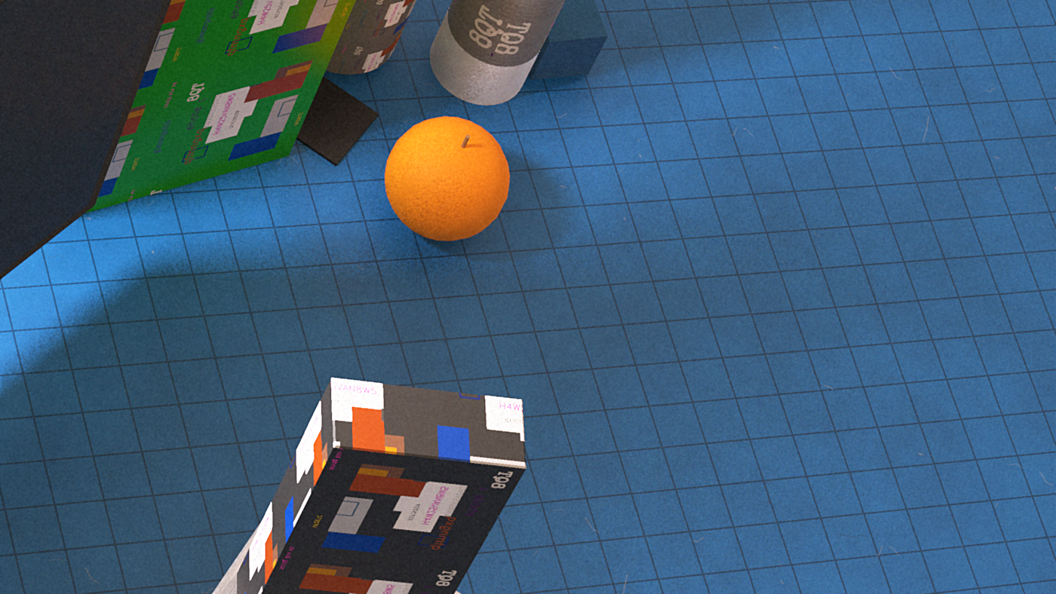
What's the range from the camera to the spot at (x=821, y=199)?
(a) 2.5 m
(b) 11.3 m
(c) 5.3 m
(a)

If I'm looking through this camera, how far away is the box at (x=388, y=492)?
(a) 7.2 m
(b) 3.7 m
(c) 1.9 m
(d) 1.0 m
(c)

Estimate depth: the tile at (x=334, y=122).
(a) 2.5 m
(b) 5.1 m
(a)

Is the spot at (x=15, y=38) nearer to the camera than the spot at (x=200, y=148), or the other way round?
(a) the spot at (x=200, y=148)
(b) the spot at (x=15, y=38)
(b)

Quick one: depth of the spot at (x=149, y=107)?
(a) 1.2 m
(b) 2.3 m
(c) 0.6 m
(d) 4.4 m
(b)

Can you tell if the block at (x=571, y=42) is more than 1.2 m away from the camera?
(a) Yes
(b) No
(a)

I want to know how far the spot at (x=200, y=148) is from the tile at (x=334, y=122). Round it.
0.1 m

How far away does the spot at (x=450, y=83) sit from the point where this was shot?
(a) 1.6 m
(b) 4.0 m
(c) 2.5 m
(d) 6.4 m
(c)

